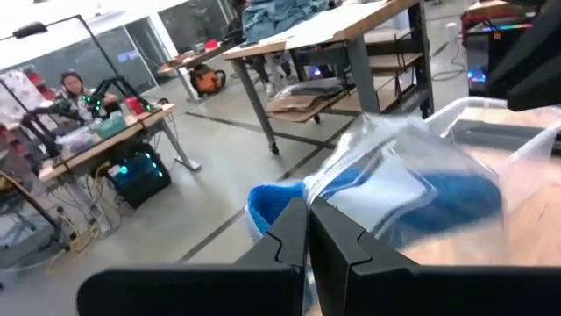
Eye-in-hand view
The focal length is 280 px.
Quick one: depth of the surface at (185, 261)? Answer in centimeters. Estimated at 200.5cm.
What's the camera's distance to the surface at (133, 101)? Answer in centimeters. About 308.8cm from the camera.
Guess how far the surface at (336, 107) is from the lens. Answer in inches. Estimated at 81.6in.
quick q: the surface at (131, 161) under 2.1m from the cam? no
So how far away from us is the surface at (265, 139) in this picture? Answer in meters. That's 3.270m.
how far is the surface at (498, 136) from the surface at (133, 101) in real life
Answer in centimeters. They're about 328.7cm apart.
